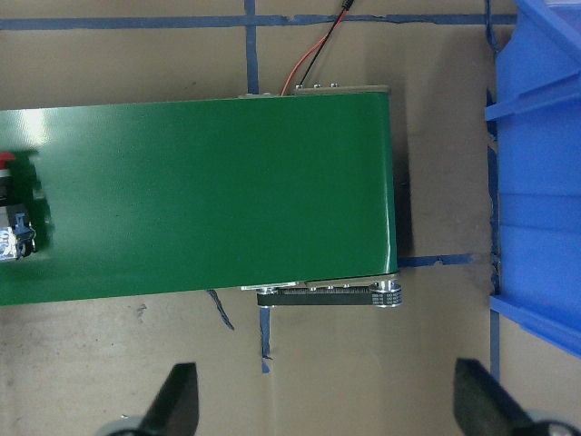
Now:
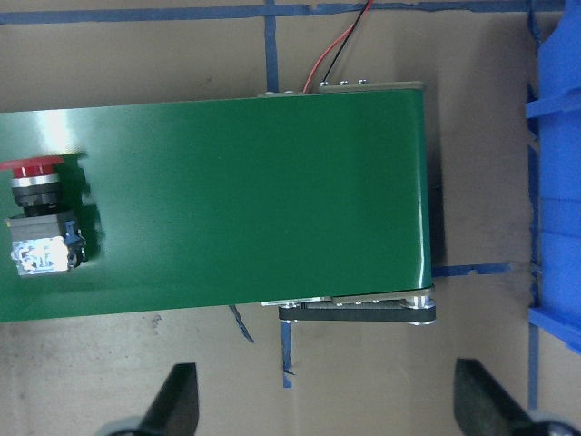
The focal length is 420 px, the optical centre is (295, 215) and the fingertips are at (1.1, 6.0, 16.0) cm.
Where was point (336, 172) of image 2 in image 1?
[309, 166]
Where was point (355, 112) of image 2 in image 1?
[328, 112]
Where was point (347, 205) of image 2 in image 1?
[319, 196]
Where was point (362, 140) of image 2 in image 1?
[334, 137]
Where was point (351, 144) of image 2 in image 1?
[324, 141]
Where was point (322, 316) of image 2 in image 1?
[298, 301]
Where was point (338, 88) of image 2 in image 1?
[312, 90]
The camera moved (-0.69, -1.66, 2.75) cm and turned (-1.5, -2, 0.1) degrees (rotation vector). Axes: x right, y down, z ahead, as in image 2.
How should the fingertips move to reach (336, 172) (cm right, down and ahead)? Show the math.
Same point in image 1: (309, 166)
Lens distortion: small
With the camera's turn undone = (309, 166) rotated by (1.5, 2, -0.1) degrees = (324, 155)
Shift in y = 155 - 172 = -17 px
Pixels from centre = 155 - 215 = -60 px
Depth = (focal length × move down - pixels from centre × move ahead) / shift = (420 × (-1.66) - (-60) × 2.75) / (-17) = (-697.2 - (-165)) / (-17) = -532.2 / (-17) = 31.3 cm
Right of the camera = (x - centre x) × depth / focal length = (336 - 295) × 31.3 / 420 = 3.1 cm
Down from the camera = (y - centre y) × depth / focal length = (172 - 215) × 31.3 / 420 = -3.2 cm
From the fingertips = (right, down, depth) - fingertips = (3.1, -3.2, 31.3) - (1.1, 6.0, 16.0) = (2.0, -9.2, 15.3) cm
Is that point where the fingertips would close? no
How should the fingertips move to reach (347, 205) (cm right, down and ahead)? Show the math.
Same point in image 1: (319, 196)
Lens distortion: small
With the camera's turn undone = (319, 196) rotated by (1.5, 2, -0.1) degrees = (334, 185)
Shift in y = 185 - 205 = -20 px
Pixels from centre = 185 - 215 = -30 px
Depth = (focal length × move down - pixels from centre × move ahead) / shift = (420 × (-1.66) - (-30) × 2.75) / (-20) = (-697.2 - (-82.5)) / (-20) = -614.7 / (-20) = 30.7 cm
Right of the camera = (x - centre x) × depth / focal length = (347 - 295) × 30.7 / 420 = 3.8 cm
Down from the camera = (y - centre y) × depth / focal length = (205 - 215) × 30.7 / 420 = -0.7 cm
From the fingertips = (right, down, depth) - fingertips = (3.8, -0.7, 30.7) - (1.1, 6.0, 16.0) = (2.7, -6.7, 14.7) cm
Is that point where the fingertips would close? no
